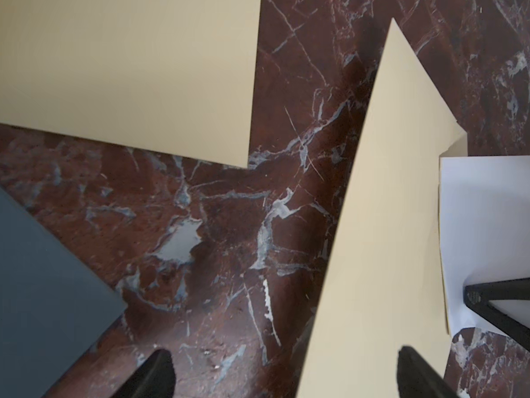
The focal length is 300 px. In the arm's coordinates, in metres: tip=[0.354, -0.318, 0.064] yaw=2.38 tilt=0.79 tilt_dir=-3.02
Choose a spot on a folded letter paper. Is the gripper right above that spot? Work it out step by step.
Folded letter paper: pixel (503, 224)
Spot straight below the gripper: (227, 323)
Error right in the image: about 0.193 m
Error up in the image: about 0.042 m
Image right, in the arm's axes = (cos(yaw), sin(yaw)) = (cos(2.38), sin(2.38)) = (-0.724, 0.690)
Image up, in the arm's axes = (-sin(yaw), cos(yaw)) = (-0.690, -0.724)
Move = error right * image right + error up * image up = 0.193 * (-0.724, 0.690) + 0.042 * (-0.690, -0.724) = (-0.169, 0.103) m
Goal = tip + move = (0.354, -0.318) + (-0.169, 0.103) = (0.185, -0.215) m
Length of the move = sqrt((-0.169)^2 + 0.103^2) = 0.198 m
Lined up (within 0.02 m)? 0.198 >= 0.02, so no
